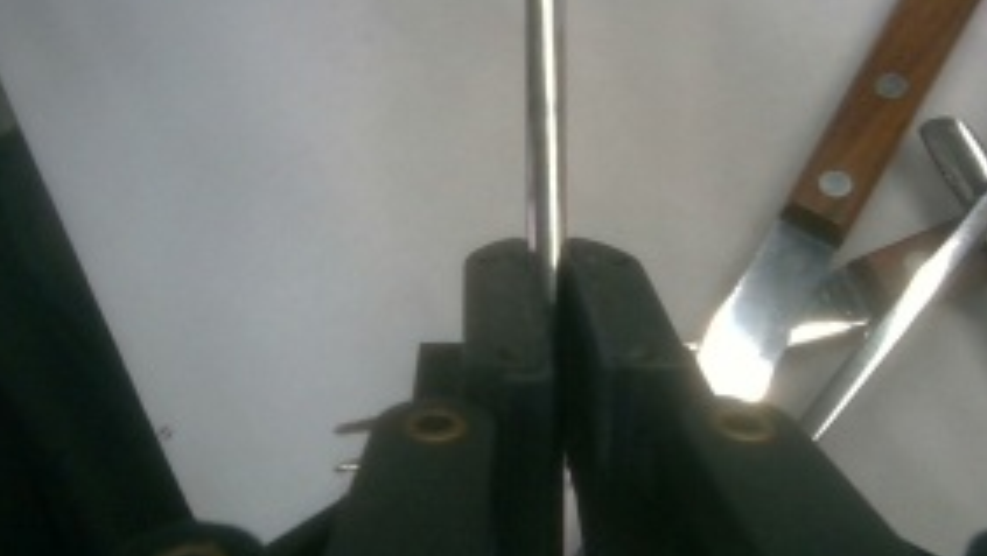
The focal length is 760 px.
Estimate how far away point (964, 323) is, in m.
0.15
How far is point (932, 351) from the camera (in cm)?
14.8
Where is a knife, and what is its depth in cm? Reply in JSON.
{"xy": [743, 340], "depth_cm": 14.5}
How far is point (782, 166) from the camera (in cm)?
16.8
